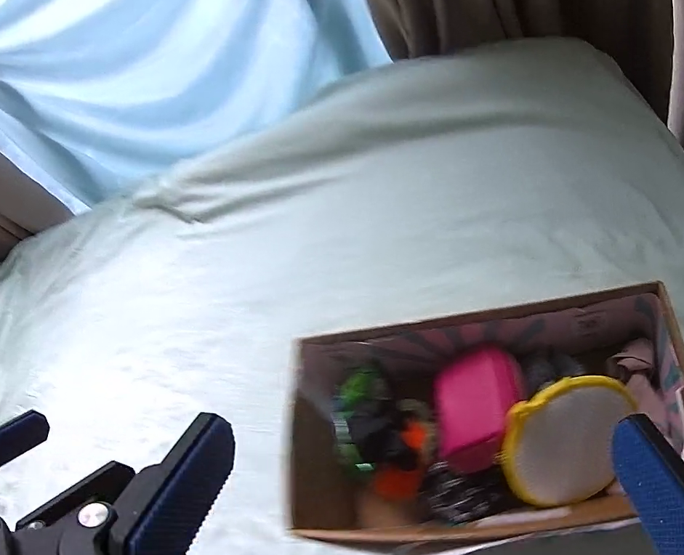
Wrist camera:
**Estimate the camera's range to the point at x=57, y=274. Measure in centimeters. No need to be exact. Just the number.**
92

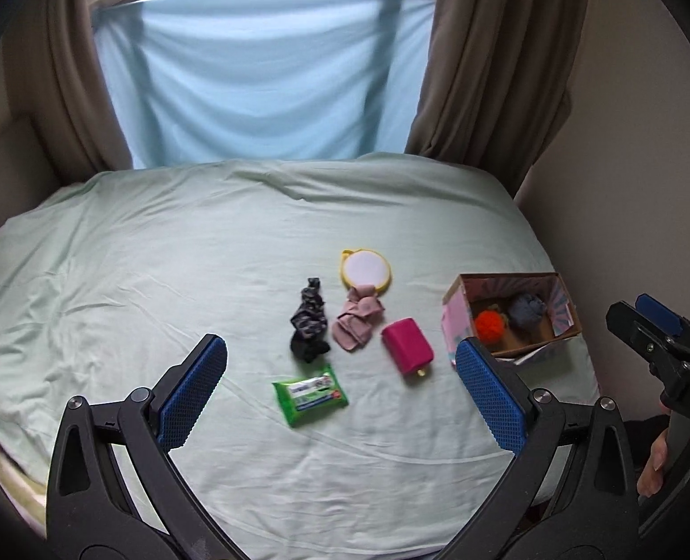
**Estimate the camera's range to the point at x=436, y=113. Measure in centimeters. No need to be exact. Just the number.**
75

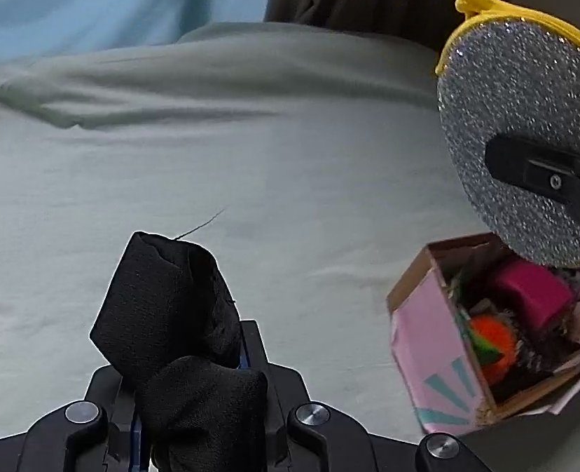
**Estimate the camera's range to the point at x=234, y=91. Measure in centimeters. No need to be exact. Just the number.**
62

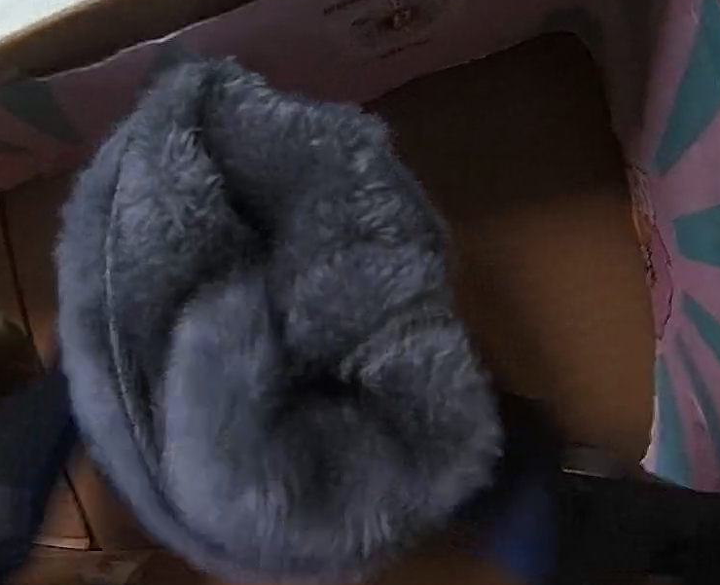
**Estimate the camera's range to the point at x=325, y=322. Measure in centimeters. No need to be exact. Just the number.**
8

